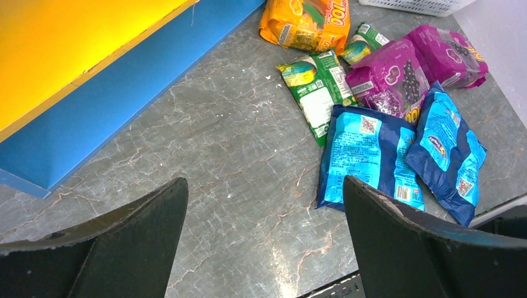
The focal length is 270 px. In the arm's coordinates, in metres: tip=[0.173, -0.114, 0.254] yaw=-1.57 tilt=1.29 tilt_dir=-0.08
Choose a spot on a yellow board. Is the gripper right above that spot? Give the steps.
Yellow board: at (64, 36)
Going straight down, the gripper lands at: (220, 231)
Gap right in the picture ≈ -0.177 m
Gap up in the picture ≈ 0.165 m
Picture right, in the arm's axes = (cos(yaw), sin(yaw)) = (cos(-1.57), sin(-1.57)) = (0.001, -1.000)
Picture up, in the arm's axes = (-sin(yaw), cos(yaw)) = (1.000, 0.001)
Move = gap right × picture right + gap up × picture up = -0.177 × (0.001, -1.000) + 0.165 × (1.000, 0.001) = (0.165, 0.177) m
Goal = tip + move = (0.173, -0.114) + (0.165, 0.177) = (0.338, 0.063) m
Length of the move = √(0.165² + 0.177²) = 0.242 m
Lined up (within 0.02 m)? 0.242 ≥ 0.02, so no
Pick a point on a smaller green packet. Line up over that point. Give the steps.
Smaller green packet: at (313, 74)
Going straight down, the gripper lands at: (220, 231)
Gap right in the picture ≈ 0.142 m
Gap up in the picture ≈ 0.264 m
Picture right, in the arm's axes = (cos(yaw), sin(yaw)) = (cos(-1.57), sin(-1.57)) = (0.001, -1.000)
Picture up, in the arm's axes = (-sin(yaw), cos(yaw)) = (1.000, 0.001)
Move = gap right × picture right + gap up × picture up = 0.142 × (0.001, -1.000) + 0.264 × (1.000, 0.001) = (0.264, -0.142) m
Goal = tip + move = (0.173, -0.114) + (0.264, -0.142) = (0.437, -0.256) m
Length of the move = √(0.264² + (-0.142)²) = 0.300 m
Lined up already (within 0.02 m)? 0.300 ≥ 0.02, so no
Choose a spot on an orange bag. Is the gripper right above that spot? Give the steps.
Orange bag: at (302, 24)
Going straight down, the gripper lands at: (220, 231)
Gap right in the picture ≈ 0.118 m
Gap up in the picture ≈ 0.352 m
Picture right, in the arm's axes = (cos(yaw), sin(yaw)) = (cos(-1.57), sin(-1.57)) = (0.001, -1.000)
Picture up, in the arm's axes = (-sin(yaw), cos(yaw)) = (1.000, 0.001)
Move = gap right × picture right + gap up × picture up = 0.118 × (0.001, -1.000) + 0.352 × (1.000, 0.001) = (0.352, -0.118) m
Goal = tip + move = (0.173, -0.114) + (0.352, -0.118) = (0.525, -0.232) m
Length of the move = √(0.352² + (-0.118)²) = 0.371 m
Lined up (within 0.02 m)? 0.371 ≥ 0.02, so no
